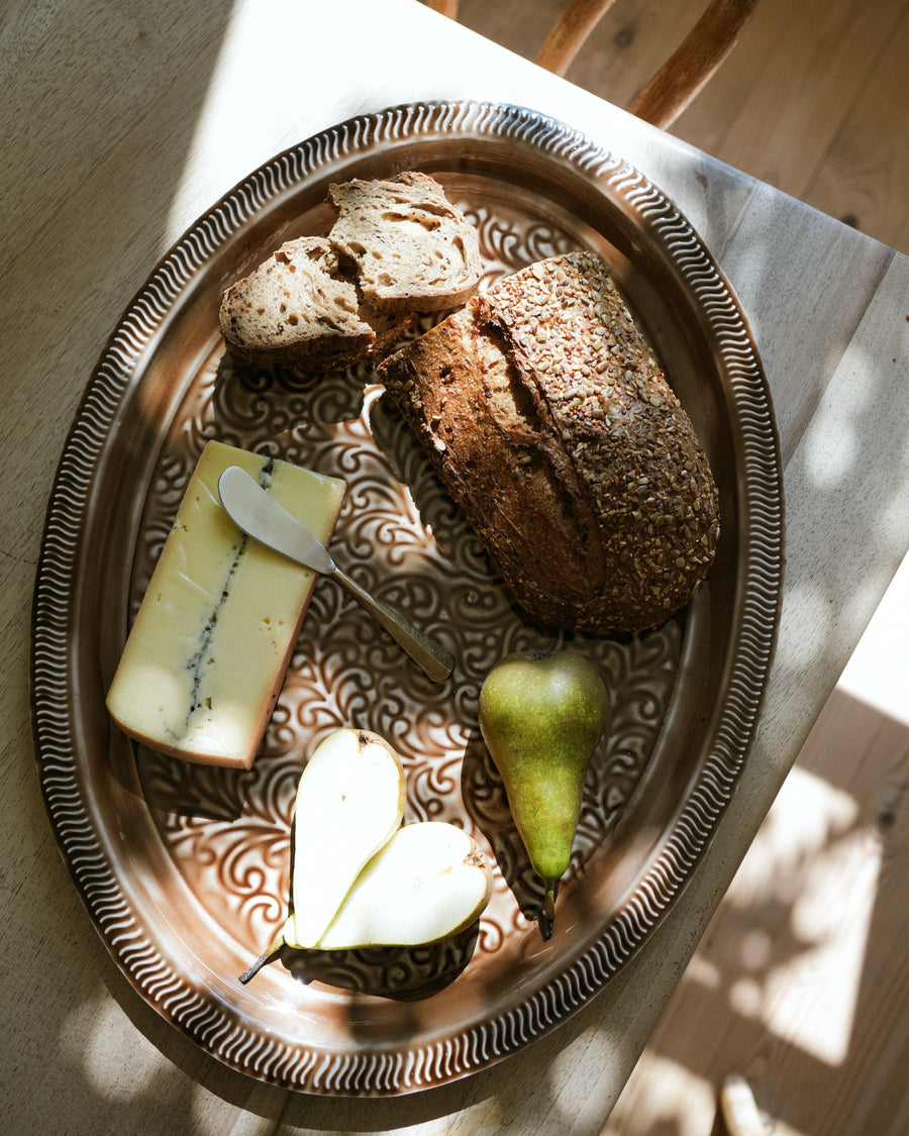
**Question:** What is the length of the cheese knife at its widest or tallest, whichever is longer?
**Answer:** Approximately 13.5 cm

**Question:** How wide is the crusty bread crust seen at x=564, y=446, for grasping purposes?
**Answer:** Approximately 10.4 cm

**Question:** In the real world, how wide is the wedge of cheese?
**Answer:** Approximately 7.0 cm

